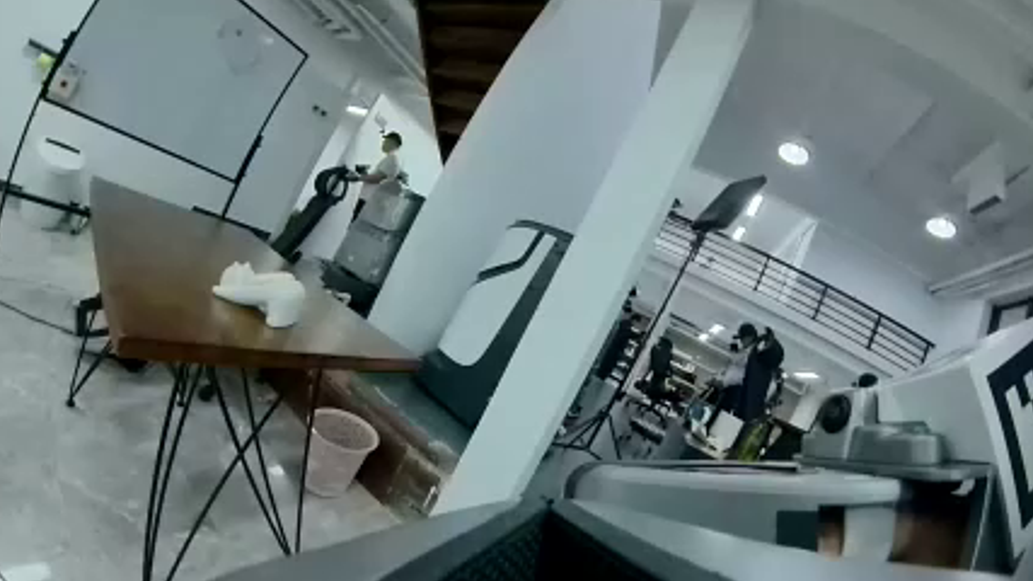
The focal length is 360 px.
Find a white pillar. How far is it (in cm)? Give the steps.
Pixel: (601, 267)
Edge pixels: (581, 225), (642, 256)
Apparent size = sqrt((642 - 581)^2 + (256 - 225)^2) = 68 px
True size: about 22.5 cm
Depth = focal length * true size / apparent size = 360 * 22.5 / 68 = 119.1 cm
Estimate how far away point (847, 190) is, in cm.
410.4
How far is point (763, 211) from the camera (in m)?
6.27
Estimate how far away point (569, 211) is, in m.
2.89
